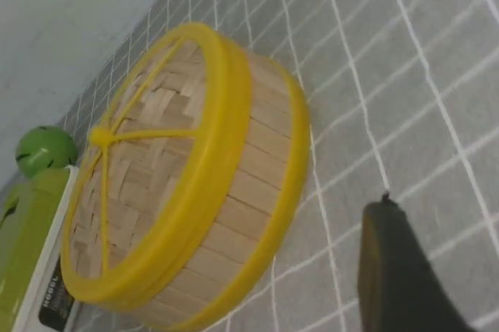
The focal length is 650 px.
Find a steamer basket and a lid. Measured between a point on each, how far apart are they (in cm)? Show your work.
Steamer basket: pixel (194, 165), depth ~ 39.6 cm
Lid: pixel (165, 138), depth ~ 46.3 cm
Offset across the image ~ 2.5 cm
Depth offset = 46.3 - 39.6 = 6.7 cm
Distance = sqrt(offset across the image**2 + depth offset**2) = sqrt(2.5**2 + 6.7**2) = 7.2 cm
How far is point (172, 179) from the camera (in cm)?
44.0
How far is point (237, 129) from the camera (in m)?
0.409
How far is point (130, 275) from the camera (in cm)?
40.4
